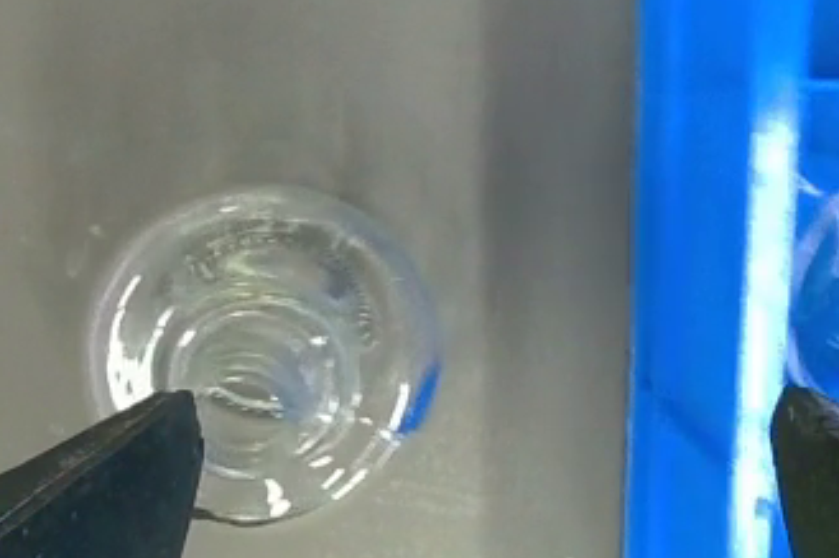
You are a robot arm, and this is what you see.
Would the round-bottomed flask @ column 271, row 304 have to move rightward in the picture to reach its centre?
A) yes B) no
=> A
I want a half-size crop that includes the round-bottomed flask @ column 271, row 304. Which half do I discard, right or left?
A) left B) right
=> B
